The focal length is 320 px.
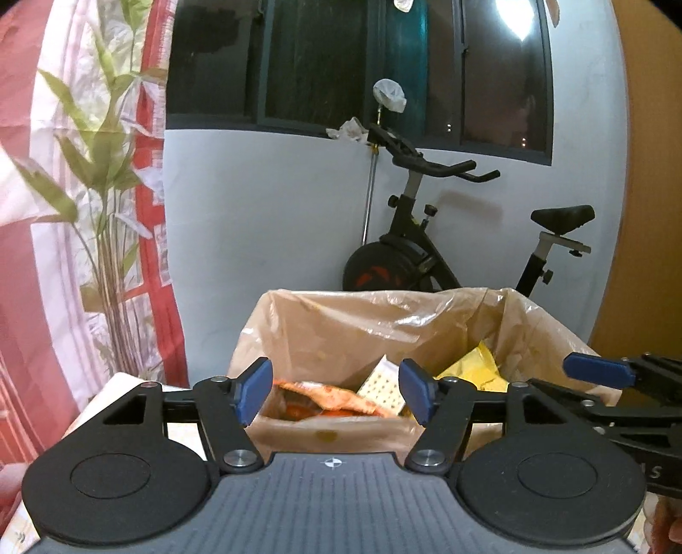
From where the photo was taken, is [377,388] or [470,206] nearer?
[377,388]

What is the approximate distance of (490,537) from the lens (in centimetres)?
3.5

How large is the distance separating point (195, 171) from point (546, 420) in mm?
1085

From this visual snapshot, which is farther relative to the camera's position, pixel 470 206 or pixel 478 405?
pixel 470 206

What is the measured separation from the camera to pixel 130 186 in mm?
511

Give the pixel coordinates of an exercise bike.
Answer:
[426, 256]

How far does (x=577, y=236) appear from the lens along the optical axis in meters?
0.950

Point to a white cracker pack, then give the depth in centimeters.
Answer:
[379, 386], 31.2 centimeters

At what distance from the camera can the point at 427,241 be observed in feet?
4.009

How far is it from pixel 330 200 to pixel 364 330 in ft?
3.940

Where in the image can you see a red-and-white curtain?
(51, 212)

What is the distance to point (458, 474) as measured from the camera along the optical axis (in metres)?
0.054

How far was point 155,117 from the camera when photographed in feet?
1.756

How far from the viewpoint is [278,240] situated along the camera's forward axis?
50.42 inches

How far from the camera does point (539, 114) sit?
999 millimetres

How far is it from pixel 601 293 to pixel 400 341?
1150 millimetres

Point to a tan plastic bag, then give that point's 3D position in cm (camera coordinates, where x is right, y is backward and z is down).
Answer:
[383,324], at (5.5, -33.8, 3.7)

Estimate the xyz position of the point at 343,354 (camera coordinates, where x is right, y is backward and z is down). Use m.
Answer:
(0.013, -0.342, 0.071)

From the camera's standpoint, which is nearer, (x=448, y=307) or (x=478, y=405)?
(x=478, y=405)

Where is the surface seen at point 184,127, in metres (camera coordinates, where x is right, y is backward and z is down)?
(-0.490, -0.876, -0.540)

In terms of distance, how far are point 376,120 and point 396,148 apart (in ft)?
1.883
